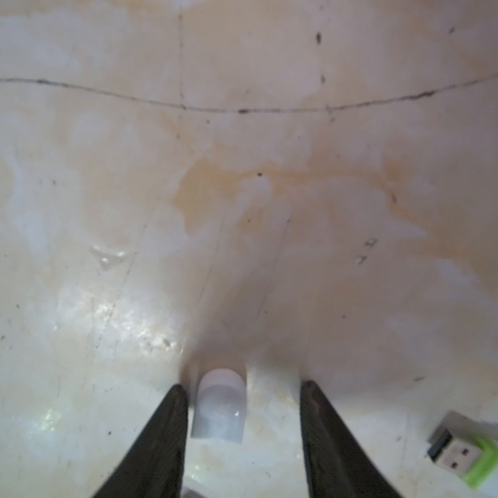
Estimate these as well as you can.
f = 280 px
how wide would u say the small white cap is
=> About 1.6 cm.
